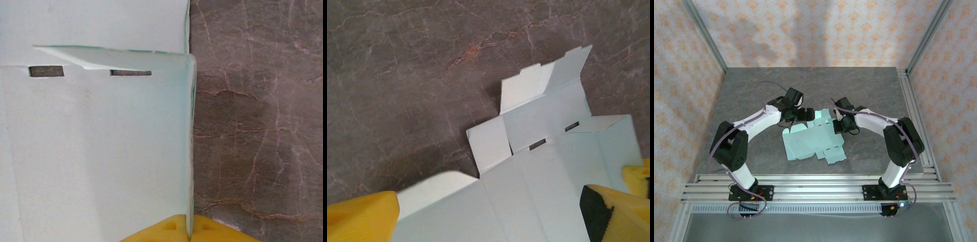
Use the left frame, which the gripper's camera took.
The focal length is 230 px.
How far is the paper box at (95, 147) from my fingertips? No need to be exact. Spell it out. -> Six centimetres.
